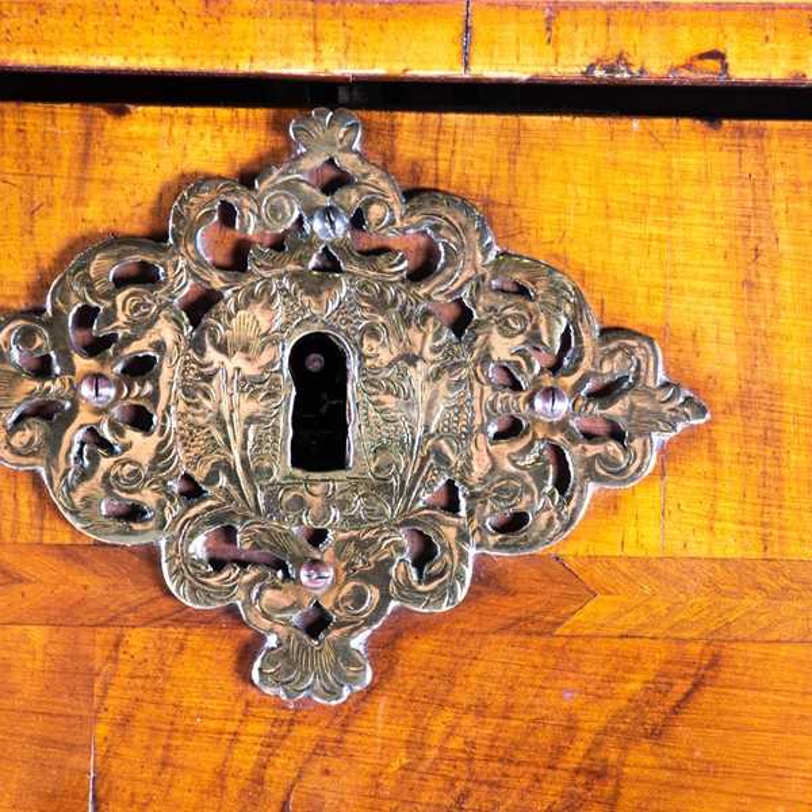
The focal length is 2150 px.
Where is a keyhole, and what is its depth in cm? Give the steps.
Position in the image: (320, 405)
Endpoints: (317, 333), (321, 470)
Size in pixels = √((321 − 317)² + (470 − 333)²) = 137 px
True size ≈ 2.4 cm
Distance = focal length × true size ÷ size in pixels = 2150 × 2.4 ÷ 137 = 37.7 cm
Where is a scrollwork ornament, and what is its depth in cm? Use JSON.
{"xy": [223, 402], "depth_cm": 37.2}
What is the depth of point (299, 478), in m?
0.373
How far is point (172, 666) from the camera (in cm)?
37.6
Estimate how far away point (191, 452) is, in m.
0.373
